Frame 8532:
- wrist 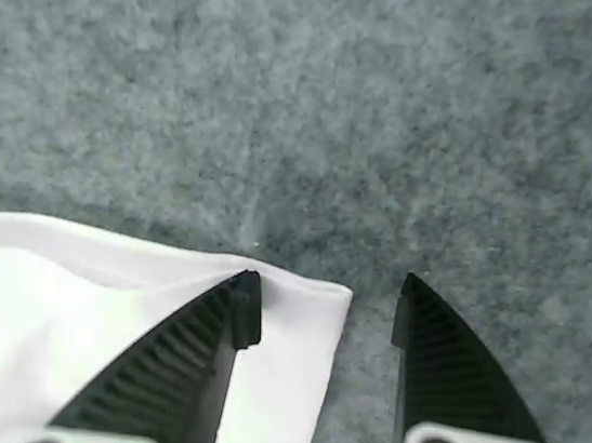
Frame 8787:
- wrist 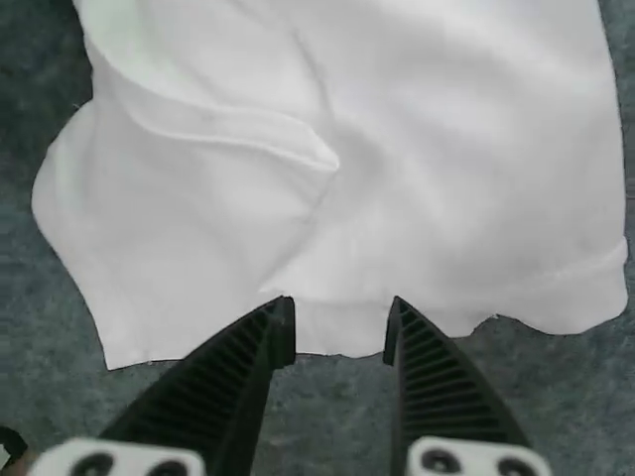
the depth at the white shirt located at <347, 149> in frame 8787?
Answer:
Around 16.6 centimeters
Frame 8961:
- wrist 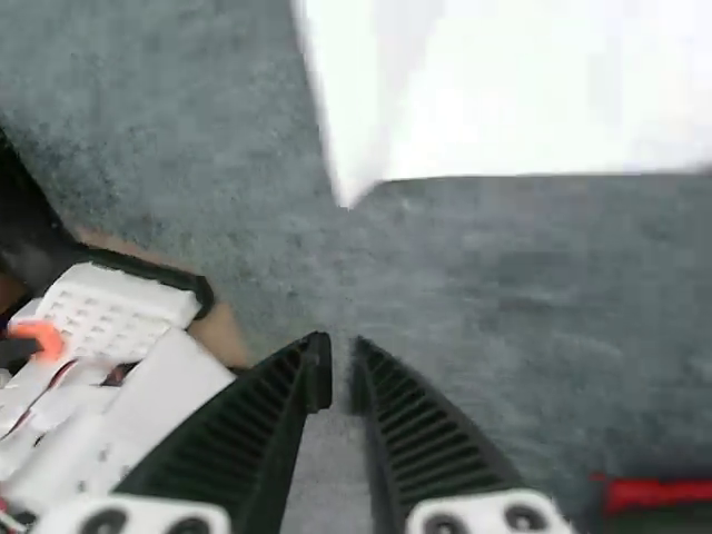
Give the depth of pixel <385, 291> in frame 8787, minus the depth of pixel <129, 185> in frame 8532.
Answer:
7.5 centimeters
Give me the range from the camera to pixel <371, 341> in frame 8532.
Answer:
Around 13.3 centimeters
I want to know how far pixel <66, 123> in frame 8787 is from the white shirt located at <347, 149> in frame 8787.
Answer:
Around 10.4 centimeters
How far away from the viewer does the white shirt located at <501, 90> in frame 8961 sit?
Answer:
Around 14.9 centimeters
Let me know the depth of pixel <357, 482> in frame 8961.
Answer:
Around 27.4 centimeters
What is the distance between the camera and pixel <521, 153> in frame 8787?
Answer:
Around 16.1 centimeters
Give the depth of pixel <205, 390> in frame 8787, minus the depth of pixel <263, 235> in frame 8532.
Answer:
-2.8 centimeters
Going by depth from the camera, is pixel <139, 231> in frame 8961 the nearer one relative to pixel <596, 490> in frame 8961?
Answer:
Yes
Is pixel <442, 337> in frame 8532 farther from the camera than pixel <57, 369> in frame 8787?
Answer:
No
